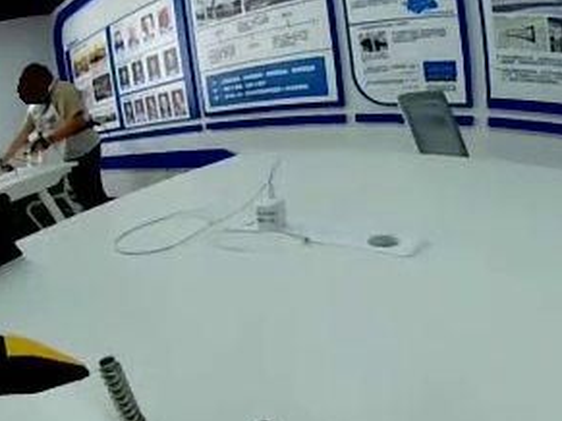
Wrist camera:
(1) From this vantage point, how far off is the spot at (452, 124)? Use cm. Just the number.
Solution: 145.8
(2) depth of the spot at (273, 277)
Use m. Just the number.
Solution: 0.440
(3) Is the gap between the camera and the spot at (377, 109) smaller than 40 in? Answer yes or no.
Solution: no
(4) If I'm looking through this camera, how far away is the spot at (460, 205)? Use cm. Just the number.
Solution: 60.5
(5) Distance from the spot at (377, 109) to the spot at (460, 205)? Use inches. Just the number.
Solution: 69.8
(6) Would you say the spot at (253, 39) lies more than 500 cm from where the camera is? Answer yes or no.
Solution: no
